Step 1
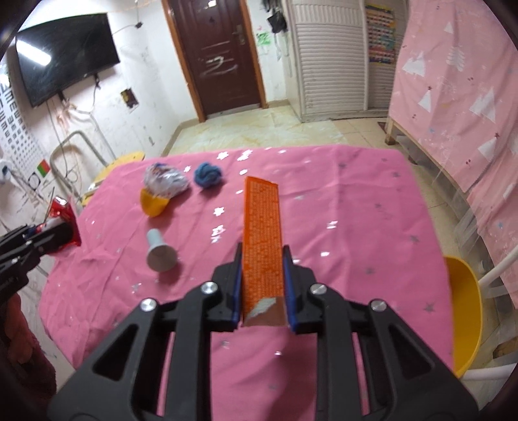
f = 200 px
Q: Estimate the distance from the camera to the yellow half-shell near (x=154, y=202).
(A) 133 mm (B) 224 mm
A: (B)
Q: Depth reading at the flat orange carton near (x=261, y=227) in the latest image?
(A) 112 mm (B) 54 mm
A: (A)
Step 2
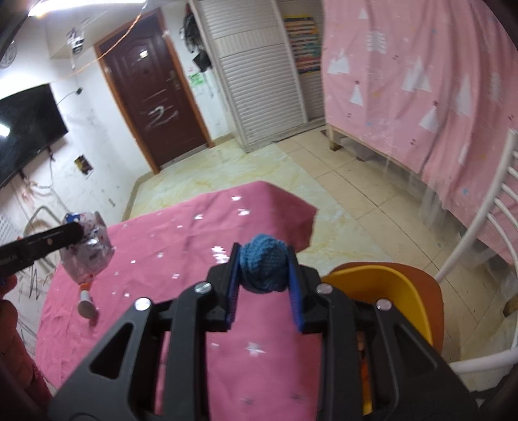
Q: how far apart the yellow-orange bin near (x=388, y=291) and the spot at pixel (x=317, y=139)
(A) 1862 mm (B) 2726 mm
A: (A)
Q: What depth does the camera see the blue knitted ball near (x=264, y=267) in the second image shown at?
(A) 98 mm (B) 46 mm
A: (A)
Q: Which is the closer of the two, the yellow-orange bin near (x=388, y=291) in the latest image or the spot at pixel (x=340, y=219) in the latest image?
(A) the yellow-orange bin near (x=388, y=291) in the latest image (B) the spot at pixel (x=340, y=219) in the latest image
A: (A)
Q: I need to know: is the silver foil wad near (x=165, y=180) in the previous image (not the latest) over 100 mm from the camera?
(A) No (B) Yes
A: (B)
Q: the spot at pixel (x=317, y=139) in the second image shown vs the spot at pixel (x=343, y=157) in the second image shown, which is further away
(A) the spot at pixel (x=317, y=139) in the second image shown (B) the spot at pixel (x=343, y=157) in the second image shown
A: (A)
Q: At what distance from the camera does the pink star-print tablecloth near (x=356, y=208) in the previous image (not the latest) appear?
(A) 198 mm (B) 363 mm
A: (A)
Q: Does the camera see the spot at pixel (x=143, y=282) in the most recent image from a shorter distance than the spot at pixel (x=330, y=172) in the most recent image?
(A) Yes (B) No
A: (A)
